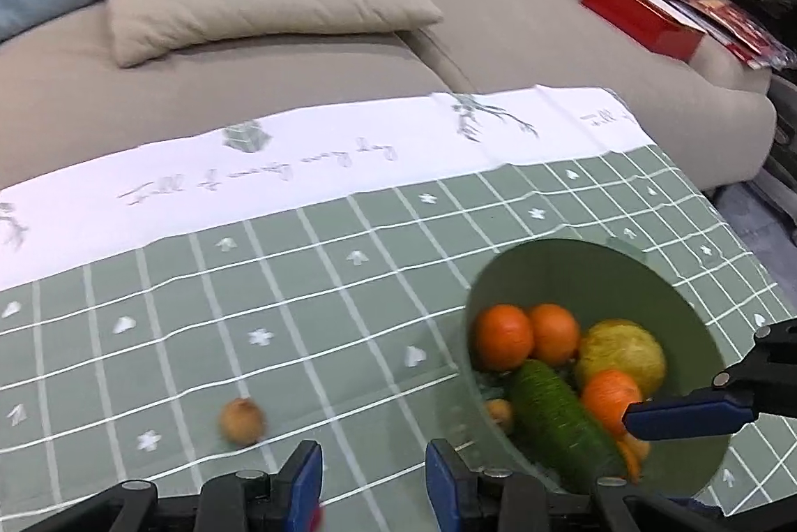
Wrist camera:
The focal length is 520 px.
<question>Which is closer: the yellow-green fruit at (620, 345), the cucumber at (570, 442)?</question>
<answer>cucumber</answer>
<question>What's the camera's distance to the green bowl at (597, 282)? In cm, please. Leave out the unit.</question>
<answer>35.1</answer>
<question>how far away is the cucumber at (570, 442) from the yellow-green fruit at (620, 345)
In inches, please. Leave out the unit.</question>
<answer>4.1</answer>
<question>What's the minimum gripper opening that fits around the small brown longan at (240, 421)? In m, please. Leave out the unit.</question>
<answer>0.027</answer>
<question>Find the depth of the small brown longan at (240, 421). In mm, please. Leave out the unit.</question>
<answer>296</answer>
